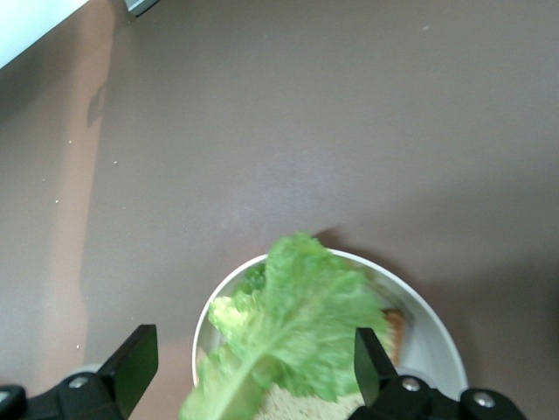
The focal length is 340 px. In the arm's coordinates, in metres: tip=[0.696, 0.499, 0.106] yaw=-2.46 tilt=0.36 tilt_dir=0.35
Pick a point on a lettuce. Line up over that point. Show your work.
Lettuce: pixel (288, 323)
Going straight down, the gripper lands at: (296, 301)
Offset right in the picture ≈ -0.005 m
Offset up in the picture ≈ -0.014 m
Picture right, in the arm's axes = (cos(yaw), sin(yaw)) = (cos(-2.46), sin(-2.46)) = (-0.777, -0.630)
Picture up, in the arm's axes = (-sin(yaw), cos(yaw)) = (0.630, -0.777)
Move = offset right · picture right + offset up · picture up = -0.005 · (-0.777, -0.630) + (-0.014) · (0.630, -0.777) = (-0.005, 0.014) m
New position = tip + move = (0.696, 0.499) + (-0.005, 0.014) = (0.691, 0.513) m
Distance to move = √((-0.005)² + 0.014²) = 0.015 m
Lined up to begin with (within 0.02 m)? 0.015 < 0.02, so yes
